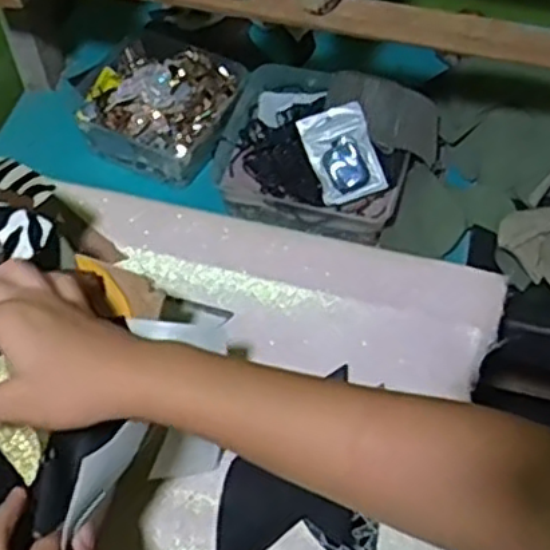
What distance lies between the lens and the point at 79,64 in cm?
99.9

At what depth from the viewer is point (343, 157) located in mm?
828

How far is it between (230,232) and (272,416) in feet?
1.041

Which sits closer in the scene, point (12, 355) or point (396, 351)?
point (12, 355)

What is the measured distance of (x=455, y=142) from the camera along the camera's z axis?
36.40 inches

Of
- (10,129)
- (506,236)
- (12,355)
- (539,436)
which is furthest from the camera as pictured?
(10,129)

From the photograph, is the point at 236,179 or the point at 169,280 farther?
the point at 236,179

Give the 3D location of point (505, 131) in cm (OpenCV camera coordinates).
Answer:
(26.2, -16.3, 90.4)

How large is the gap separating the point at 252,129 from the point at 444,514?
1.981 ft

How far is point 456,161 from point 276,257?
0.336m

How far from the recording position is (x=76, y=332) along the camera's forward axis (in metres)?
0.426

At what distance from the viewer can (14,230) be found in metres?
0.535

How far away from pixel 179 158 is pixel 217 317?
0.257 metres

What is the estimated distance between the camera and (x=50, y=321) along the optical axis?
16.70 inches

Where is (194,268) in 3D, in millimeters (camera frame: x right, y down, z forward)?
(-68, -6, 691)

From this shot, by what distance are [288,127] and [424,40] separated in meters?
0.200

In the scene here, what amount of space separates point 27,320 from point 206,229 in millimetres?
295

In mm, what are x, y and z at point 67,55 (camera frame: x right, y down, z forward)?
(-262, -278, 1013)

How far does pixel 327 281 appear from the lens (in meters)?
0.688

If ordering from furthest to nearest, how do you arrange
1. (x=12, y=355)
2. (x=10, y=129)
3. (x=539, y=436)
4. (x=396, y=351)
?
1. (x=10, y=129)
2. (x=396, y=351)
3. (x=12, y=355)
4. (x=539, y=436)

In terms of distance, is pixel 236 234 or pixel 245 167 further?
pixel 245 167

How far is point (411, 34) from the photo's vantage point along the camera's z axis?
2.259 ft

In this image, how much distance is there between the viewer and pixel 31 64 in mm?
956
